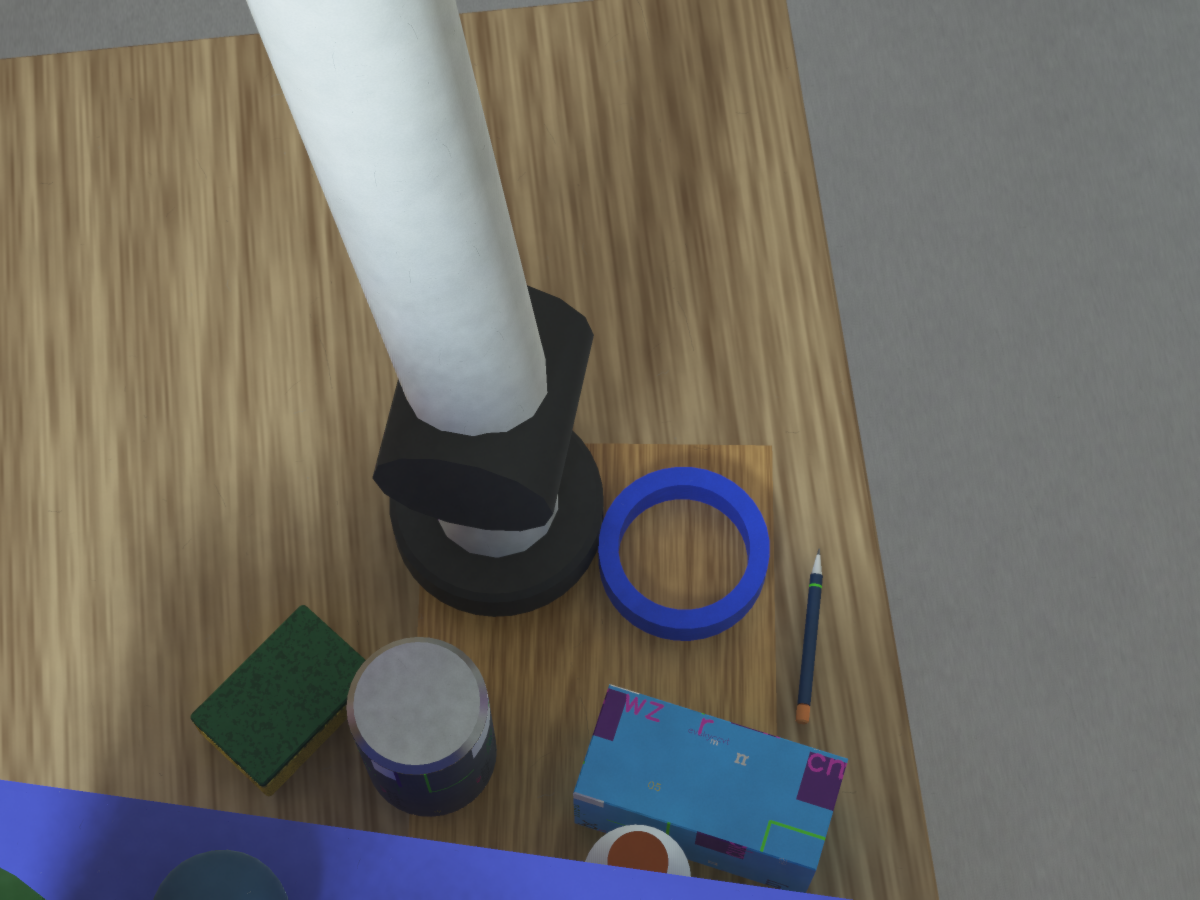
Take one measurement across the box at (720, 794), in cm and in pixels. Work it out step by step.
Real span ~ 13.3 cm
Endpoints: (587, 752), (827, 828)
Span in the image = sqrt((827 - 587)**2 + (828 - 752)**2) = 252 px
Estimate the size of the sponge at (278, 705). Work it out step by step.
Real span ~ 9.1 cm
Endpoints: (227, 758), (343, 640)
Span in the image = sqrt((343 - 227)**2 + (758 - 640)**2) = 165 px
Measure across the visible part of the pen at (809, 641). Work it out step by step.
Real span ~ 10.5 cm
Endpoints: (801, 723), (819, 549)
Span in the image = sqrt((819 - 801)**2 + (723 - 549)**2) = 175 px
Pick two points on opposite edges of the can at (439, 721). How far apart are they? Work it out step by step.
Real span ~ 7.1 cm
Endpoints: (357, 745), (489, 708)
Span in the image = sqrt((489 - 357)**2 + (745 - 708)**2) = 137 px
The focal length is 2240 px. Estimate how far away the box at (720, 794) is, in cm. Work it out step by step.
Depth = focal length * real span / span in the image = 2240 * 13.3 / 252 = 118.2 cm
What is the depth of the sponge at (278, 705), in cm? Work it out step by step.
Depth = focal length * real span / span in the image = 2240 * 9.1 / 165 = 123.5 cm
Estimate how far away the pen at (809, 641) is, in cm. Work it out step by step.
Depth = focal length * real span / span in the image = 2240 * 10.5 / 175 = 134.4 cm
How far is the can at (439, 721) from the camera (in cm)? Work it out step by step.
Depth = focal length * real span / span in the image = 2240 * 7.1 / 137 = 116.1 cm
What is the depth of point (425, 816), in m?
1.25
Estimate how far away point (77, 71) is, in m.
1.43
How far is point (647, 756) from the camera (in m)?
1.19
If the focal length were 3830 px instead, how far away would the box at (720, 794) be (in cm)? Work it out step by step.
Depth = focal length * real span / span in the image = 3830 * 13.3 / 252 = 202.1 cm
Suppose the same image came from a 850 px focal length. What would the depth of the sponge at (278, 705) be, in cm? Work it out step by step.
Depth = focal length * real span / span in the image = 850 * 9.1 / 165 = 46.9 cm
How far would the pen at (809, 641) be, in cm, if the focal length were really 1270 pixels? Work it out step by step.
Depth = focal length * real span / span in the image = 1270 * 10.5 / 175 = 76.2 cm
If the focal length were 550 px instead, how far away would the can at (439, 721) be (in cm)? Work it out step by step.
Depth = focal length * real span / span in the image = 550 * 7.1 / 137 = 28.5 cm
